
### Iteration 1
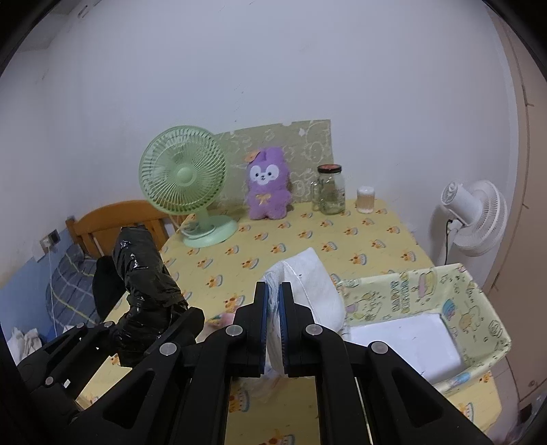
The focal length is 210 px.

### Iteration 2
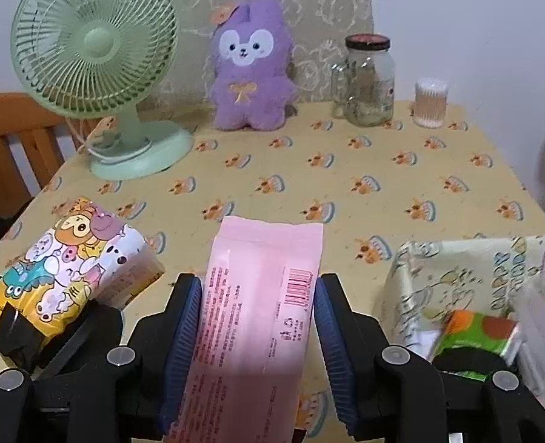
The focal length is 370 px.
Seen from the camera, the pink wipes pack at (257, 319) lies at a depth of 11.5 cm.
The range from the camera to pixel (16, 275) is 12.2 cm.
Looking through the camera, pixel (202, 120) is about 64.3 cm away.
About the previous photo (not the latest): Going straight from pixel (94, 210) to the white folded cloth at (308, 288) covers 115.8 cm.
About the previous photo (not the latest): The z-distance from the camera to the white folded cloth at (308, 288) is 13.2 cm.
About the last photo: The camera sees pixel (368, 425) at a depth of 6.8 cm.
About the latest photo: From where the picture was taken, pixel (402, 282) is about 19.8 cm away.
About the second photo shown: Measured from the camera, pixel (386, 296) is 23.5 cm away.
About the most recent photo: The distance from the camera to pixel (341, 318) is 9.7 cm.
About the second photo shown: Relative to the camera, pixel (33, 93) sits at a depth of 36.7 cm.
